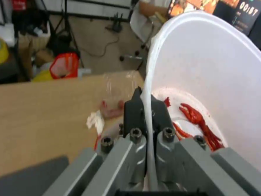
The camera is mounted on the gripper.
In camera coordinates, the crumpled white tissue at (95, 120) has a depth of 53.2 centimetres.
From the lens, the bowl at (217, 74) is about 22.0 centimetres away.
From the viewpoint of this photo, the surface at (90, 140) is 49.6 centimetres away.
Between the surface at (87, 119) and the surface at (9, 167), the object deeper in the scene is the surface at (87, 119).
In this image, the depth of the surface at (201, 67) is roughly 22.1 centimetres.
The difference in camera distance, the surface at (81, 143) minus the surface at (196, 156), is 40.4 centimetres.
